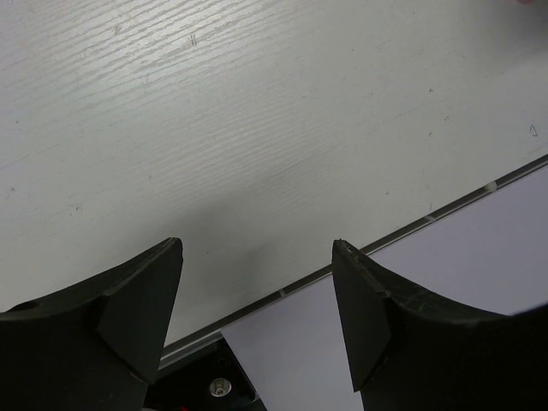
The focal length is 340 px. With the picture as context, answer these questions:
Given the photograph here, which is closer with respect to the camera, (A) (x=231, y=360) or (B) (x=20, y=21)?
(B) (x=20, y=21)

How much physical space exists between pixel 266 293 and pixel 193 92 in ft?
0.56

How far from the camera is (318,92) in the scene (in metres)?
0.25

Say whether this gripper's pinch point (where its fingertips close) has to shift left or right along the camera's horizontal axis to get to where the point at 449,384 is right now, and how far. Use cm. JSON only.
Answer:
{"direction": "right", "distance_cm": 3.7}

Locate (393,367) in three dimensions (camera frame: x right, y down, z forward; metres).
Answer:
(0.029, 0.036, 0.076)

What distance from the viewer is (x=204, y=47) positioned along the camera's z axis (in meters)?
0.23

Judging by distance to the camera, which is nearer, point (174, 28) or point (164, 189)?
point (174, 28)

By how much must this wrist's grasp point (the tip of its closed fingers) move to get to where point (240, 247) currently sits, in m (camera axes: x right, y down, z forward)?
(-0.017, 0.014, 0.122)

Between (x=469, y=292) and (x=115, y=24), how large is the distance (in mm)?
379

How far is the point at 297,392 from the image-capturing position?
0.32 meters

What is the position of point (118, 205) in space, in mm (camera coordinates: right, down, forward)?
(-109, -3, 244)

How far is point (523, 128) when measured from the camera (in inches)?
11.64

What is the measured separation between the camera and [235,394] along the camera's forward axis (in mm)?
303

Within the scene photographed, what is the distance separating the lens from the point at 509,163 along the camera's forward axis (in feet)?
0.99

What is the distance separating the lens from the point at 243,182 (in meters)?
0.26

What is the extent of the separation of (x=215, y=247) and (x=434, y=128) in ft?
0.68

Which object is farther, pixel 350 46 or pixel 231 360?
pixel 231 360

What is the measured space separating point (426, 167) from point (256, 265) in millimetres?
167

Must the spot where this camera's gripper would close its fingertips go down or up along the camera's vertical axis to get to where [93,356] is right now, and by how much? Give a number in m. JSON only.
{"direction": "down", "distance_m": 0.017}

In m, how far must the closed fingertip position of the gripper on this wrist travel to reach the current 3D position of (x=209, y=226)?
0.12

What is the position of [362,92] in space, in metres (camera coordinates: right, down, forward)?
(0.073, -0.090, 0.258)

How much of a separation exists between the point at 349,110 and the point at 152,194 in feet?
0.53

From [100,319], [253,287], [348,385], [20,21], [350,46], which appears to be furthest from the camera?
[348,385]

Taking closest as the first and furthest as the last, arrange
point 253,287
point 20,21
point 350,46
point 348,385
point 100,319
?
point 100,319
point 20,21
point 350,46
point 253,287
point 348,385

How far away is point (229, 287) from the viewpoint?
27.9cm

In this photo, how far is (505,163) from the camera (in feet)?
0.99

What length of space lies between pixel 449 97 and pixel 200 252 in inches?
9.37
